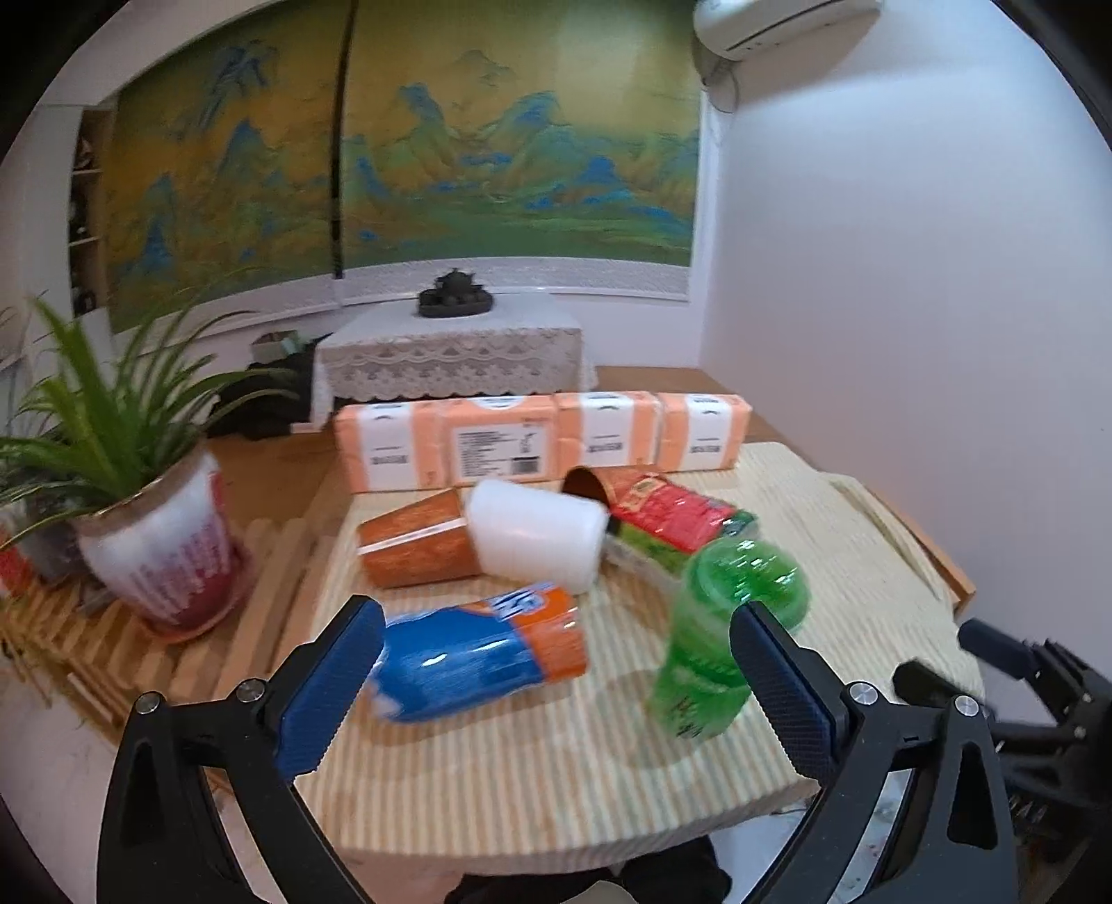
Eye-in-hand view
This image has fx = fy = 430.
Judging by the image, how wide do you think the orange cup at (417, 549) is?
61 mm
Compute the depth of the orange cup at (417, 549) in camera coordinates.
295 mm
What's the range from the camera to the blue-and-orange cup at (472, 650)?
211 mm
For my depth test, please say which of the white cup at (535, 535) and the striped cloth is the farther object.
the white cup
